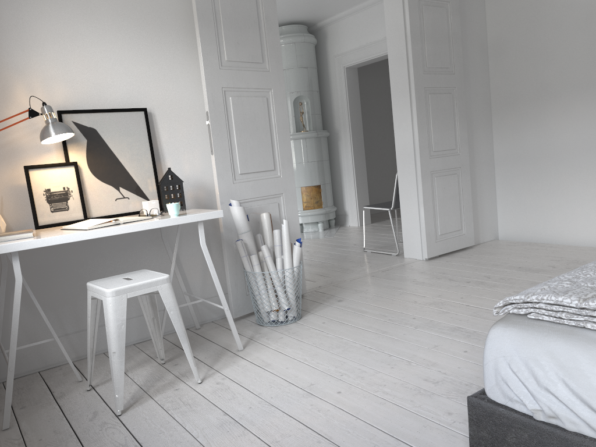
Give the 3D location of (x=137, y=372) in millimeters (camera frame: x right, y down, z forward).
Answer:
(-825, 774, 2656)

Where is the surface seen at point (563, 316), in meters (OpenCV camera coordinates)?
(0.65, 0.23, 1.26)

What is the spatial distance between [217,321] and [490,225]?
9.99ft

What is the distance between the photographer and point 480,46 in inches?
194

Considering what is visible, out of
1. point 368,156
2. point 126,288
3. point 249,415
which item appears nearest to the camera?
point 249,415

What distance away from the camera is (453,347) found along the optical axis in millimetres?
2541

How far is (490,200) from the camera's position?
510 cm

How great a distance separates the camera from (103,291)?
223 centimetres

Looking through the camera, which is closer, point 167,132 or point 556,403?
point 556,403

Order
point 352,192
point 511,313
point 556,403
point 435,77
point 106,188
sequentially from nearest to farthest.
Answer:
point 556,403, point 511,313, point 106,188, point 435,77, point 352,192

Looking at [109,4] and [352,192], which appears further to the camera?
[352,192]

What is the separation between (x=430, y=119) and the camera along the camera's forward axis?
14.6 ft

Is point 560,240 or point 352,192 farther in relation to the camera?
point 352,192

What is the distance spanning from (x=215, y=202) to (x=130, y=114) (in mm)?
761

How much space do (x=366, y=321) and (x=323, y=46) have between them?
16.4 feet

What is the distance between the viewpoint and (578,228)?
453 cm

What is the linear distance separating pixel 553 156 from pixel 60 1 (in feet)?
13.3

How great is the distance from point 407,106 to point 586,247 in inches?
76.5

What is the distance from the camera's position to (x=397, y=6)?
4.36 metres

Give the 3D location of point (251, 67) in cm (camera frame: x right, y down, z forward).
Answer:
(-31, -101, 340)

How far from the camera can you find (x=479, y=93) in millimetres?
4935

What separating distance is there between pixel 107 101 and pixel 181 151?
0.52 m

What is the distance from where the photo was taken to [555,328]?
1242 millimetres
